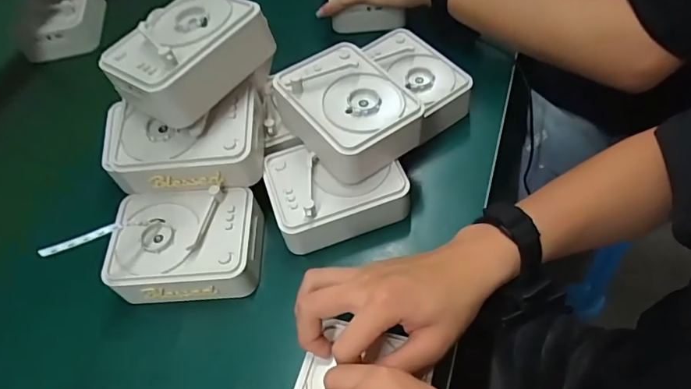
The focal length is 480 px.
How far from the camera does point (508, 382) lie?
52.8cm

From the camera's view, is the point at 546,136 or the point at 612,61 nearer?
the point at 612,61

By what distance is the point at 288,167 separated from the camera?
46.3cm

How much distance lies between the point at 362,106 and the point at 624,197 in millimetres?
235

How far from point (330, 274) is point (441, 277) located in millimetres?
83

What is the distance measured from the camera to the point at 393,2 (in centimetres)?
58.5

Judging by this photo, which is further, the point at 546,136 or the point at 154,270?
the point at 546,136

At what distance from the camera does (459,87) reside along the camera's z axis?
0.501 meters

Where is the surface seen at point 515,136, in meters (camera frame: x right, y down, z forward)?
(0.253, -0.085, 0.698)

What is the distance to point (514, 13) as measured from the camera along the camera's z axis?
0.480m

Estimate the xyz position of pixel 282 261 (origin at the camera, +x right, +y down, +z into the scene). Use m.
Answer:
(-0.059, 0.065, 0.457)

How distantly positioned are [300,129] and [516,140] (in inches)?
14.65

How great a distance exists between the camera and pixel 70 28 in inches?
26.10

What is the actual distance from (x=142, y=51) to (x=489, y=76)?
1.255 feet

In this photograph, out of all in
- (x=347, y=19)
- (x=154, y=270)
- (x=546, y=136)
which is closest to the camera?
(x=154, y=270)

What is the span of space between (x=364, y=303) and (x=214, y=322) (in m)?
0.179

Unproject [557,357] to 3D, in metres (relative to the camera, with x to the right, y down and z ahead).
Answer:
(0.246, 0.189, 0.524)

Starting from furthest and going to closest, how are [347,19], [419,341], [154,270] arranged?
[347,19] → [154,270] → [419,341]

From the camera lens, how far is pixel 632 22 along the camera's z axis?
43.6 centimetres

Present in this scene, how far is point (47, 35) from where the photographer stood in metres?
0.671

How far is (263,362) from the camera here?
40.9 centimetres

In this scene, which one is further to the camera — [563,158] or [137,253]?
[563,158]

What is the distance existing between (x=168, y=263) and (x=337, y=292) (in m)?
0.166
